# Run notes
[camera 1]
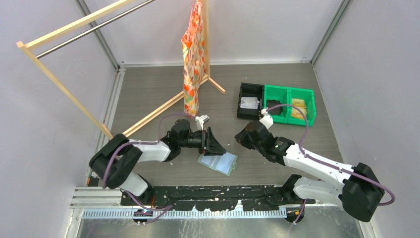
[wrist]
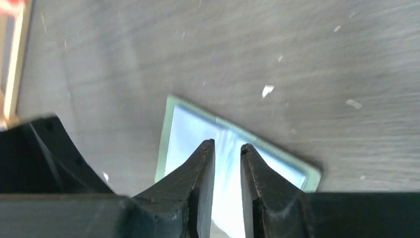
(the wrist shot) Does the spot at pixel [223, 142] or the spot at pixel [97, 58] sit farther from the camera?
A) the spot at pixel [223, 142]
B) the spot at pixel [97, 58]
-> B) the spot at pixel [97, 58]
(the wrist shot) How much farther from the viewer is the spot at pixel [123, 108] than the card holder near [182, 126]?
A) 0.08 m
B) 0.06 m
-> B) 0.06 m
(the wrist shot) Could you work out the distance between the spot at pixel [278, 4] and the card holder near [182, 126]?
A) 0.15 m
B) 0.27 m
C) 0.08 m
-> A) 0.15 m
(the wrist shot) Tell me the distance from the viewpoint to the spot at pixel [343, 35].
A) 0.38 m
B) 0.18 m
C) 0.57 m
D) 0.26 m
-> B) 0.18 m
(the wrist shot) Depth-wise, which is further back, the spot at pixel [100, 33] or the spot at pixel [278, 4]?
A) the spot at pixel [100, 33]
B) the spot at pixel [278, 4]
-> A) the spot at pixel [100, 33]
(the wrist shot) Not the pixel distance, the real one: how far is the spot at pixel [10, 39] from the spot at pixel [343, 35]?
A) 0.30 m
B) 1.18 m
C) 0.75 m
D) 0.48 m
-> D) 0.48 m
